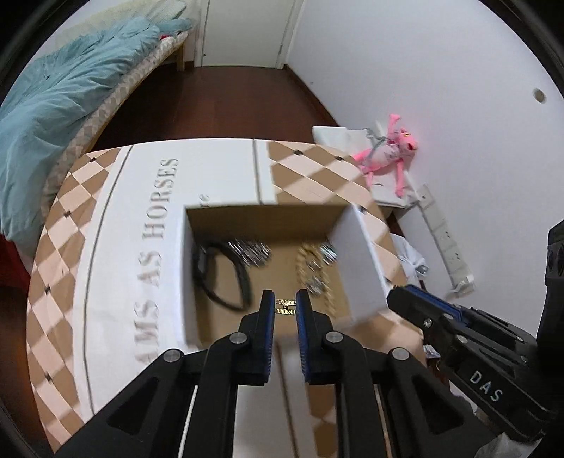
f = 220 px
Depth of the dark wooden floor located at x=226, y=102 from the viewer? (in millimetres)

1207 mm

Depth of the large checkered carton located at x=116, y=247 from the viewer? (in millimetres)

207 mm

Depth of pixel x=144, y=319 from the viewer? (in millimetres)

181 mm

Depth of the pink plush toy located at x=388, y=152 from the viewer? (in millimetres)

720 mm

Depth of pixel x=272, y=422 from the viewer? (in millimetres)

159 mm

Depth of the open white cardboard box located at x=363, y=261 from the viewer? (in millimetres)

212 mm

